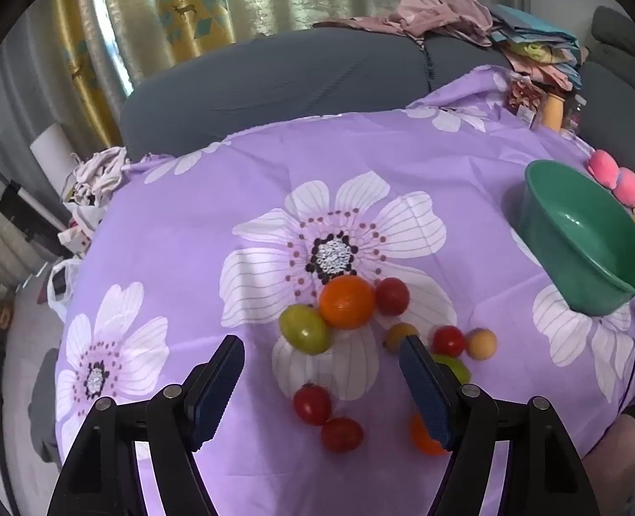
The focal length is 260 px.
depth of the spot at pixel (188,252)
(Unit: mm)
289 mm

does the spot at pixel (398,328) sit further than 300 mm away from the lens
no

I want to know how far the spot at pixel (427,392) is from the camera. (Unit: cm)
7.8 cm

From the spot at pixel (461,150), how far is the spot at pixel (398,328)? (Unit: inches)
13.1 in

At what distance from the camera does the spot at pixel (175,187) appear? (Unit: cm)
39.4 cm

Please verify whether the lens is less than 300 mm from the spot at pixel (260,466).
yes

